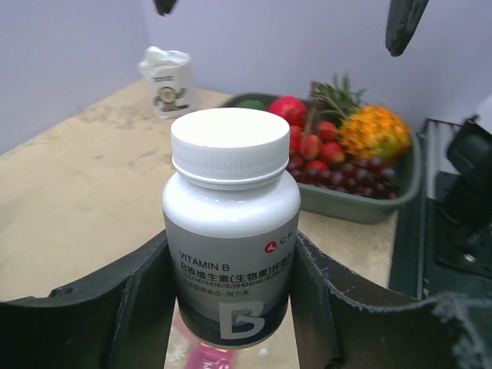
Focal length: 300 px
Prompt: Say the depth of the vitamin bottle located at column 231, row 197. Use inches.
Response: Approximately 3.6 inches.

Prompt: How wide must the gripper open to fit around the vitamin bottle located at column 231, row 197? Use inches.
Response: Approximately 1.8 inches.

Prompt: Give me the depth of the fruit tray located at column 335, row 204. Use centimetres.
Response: Approximately 41.0 centimetres.

